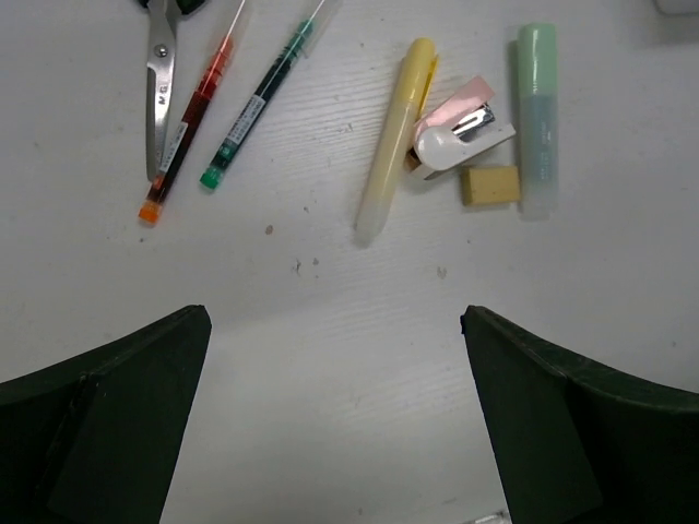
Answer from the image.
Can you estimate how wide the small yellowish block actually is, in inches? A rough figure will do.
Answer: 1 inch
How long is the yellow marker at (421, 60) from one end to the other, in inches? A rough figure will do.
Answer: 5 inches
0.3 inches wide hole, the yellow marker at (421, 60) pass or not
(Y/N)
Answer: N
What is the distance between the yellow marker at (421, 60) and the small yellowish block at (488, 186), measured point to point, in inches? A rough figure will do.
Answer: 3 inches
